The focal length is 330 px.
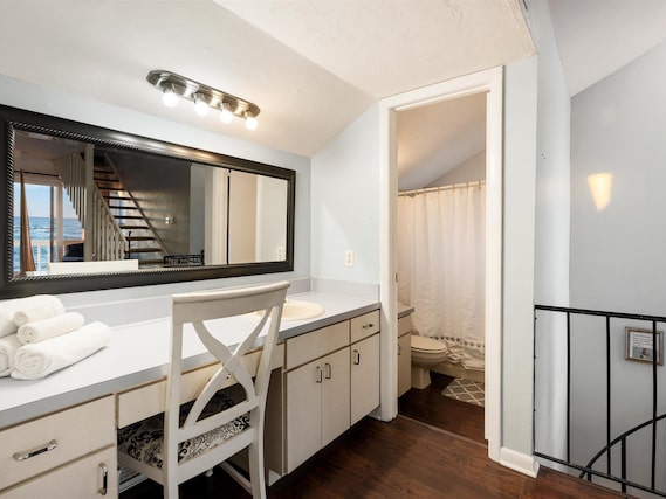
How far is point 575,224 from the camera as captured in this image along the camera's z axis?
2.88 metres

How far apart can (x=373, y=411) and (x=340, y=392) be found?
1.76ft

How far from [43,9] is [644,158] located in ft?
11.9

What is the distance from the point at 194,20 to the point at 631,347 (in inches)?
141

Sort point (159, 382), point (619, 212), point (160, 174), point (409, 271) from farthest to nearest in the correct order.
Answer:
point (409, 271) > point (619, 212) > point (160, 174) > point (159, 382)

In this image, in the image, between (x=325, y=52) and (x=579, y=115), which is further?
(x=579, y=115)

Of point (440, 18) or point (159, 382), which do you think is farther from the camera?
point (440, 18)

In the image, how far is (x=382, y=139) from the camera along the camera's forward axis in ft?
6.97

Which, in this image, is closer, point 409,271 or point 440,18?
point 440,18

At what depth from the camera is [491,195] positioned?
178 centimetres

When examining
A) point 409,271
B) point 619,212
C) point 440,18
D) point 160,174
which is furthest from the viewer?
point 409,271

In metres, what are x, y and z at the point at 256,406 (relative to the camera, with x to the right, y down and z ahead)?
(-0.30, 0.61, 1.28)

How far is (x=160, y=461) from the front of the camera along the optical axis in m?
1.08

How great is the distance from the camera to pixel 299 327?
156 cm

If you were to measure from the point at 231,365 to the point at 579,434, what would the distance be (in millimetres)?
3200

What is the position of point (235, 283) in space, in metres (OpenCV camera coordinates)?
(-0.60, 0.21, 2.04)

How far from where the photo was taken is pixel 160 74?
142 centimetres

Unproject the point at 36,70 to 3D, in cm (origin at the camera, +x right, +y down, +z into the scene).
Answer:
(-112, -68, 123)

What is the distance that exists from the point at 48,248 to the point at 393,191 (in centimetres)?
179

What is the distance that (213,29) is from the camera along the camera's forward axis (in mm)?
1351

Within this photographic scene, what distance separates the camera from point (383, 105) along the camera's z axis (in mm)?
2134

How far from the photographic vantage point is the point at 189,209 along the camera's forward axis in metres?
1.77

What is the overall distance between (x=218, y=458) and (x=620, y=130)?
137 inches
